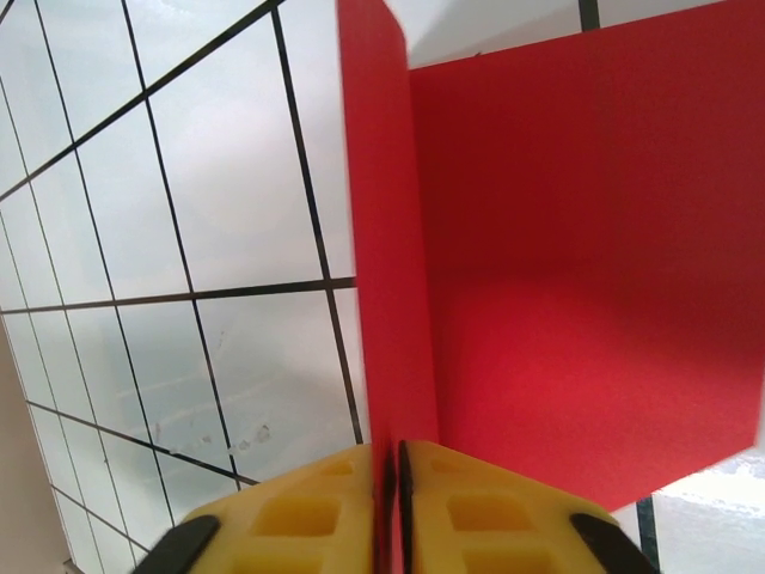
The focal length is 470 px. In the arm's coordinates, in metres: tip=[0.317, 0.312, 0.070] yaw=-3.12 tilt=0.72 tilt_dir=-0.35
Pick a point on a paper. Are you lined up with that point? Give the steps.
Paper: at (574, 275)
Where the gripper would land if it went straight down: (494, 391)
Error right in the picture ~ 0.018 m
Error up in the picture ~ 0.033 m
Picture right, in the arm's axes = (cos(yaw), sin(yaw)) = (cos(-3.12), sin(-3.12)) = (-1.000, -0.022)
Picture up, in the arm's axes = (-sin(yaw), cos(yaw)) = (0.022, -1.000)
Move = error right * picture right + error up * picture up = 0.018 * (-1.000, -0.022) + 0.033 * (0.022, -1.000) = (-0.017, -0.033) m
New position = tip + move = (0.317, 0.312) + (-0.017, -0.033) = (0.300, 0.279) m
Length of the move = sqrt((-0.017)**2 + (-0.033)**2) = 0.037 m
Lined up (within 0.02 m)? 0.037 >= 0.02, so no
